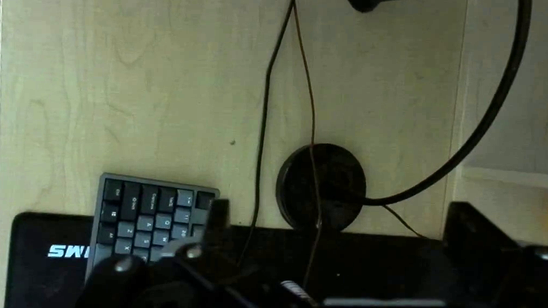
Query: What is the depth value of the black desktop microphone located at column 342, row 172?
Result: 512 mm.
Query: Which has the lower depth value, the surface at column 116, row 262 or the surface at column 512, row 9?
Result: the surface at column 116, row 262
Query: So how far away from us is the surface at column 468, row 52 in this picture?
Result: Its depth is about 577 mm.
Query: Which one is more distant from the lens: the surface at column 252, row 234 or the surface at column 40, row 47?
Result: The surface at column 252, row 234, I'd say.
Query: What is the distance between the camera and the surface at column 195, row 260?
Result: Around 109 mm.
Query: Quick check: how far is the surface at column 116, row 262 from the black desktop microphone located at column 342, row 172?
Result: I'd say 428 mm.
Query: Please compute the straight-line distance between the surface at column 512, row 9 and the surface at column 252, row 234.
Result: Straight line: 497 mm.
